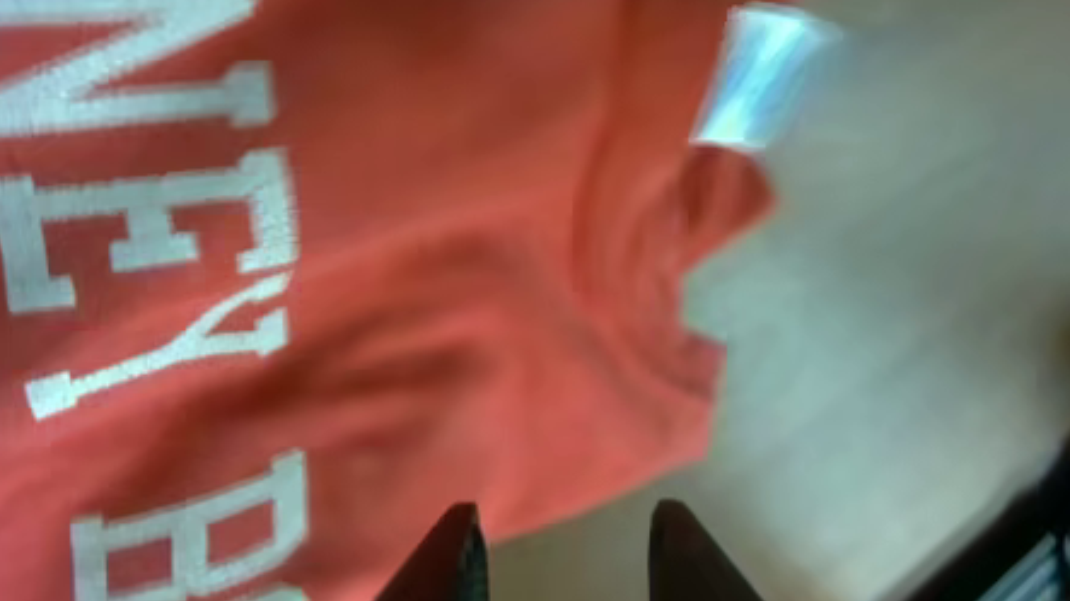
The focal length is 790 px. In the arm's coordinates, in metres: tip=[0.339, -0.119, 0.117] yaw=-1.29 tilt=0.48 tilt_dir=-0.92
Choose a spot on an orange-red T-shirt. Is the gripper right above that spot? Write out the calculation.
Orange-red T-shirt: pixel (264, 199)
Where the gripper would land: (411, 333)
Error right in the picture ≈ -0.027 m
Error up in the picture ≈ 0.033 m
Picture right, in the arm's axes = (cos(yaw), sin(yaw)) = (cos(-1.29), sin(-1.29)) = (0.277, -0.961)
Picture up, in the arm's axes = (-sin(yaw), cos(yaw)) = (0.961, 0.277)
Move = error right × picture right + error up × picture up = -0.027 × (0.277, -0.961) + 0.033 × (0.961, 0.277) = (0.024, 0.035) m
Goal = tip + move = (0.339, -0.119) + (0.024, 0.035) = (0.363, -0.084) m
Length of the move = √(0.024² + 0.035²) = 0.042 m
Lined up (within 0.02 m)? 0.042 ≥ 0.02, so no
